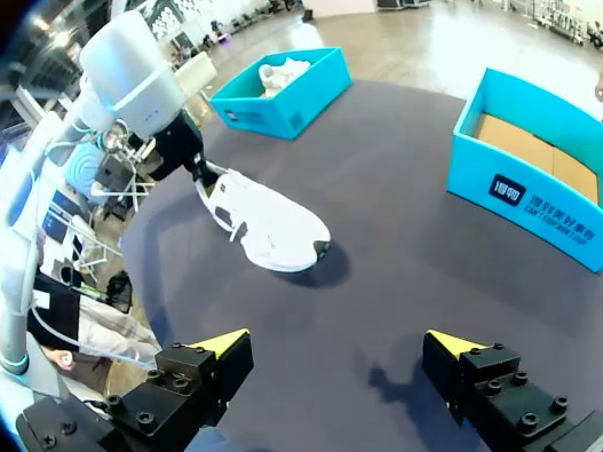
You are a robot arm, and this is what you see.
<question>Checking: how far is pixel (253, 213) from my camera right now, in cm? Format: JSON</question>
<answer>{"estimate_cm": 34.2}</answer>
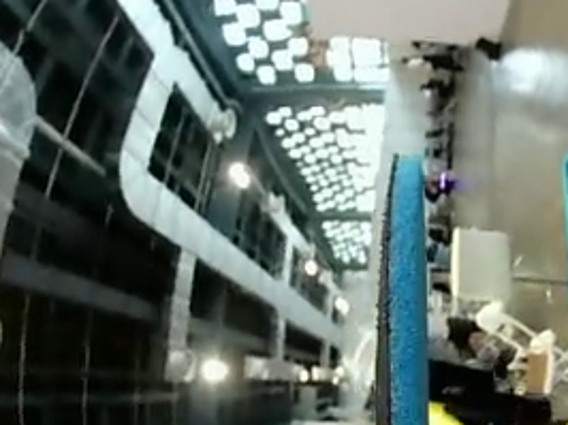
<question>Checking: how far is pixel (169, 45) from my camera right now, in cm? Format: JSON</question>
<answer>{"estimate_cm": 611.9}</answer>
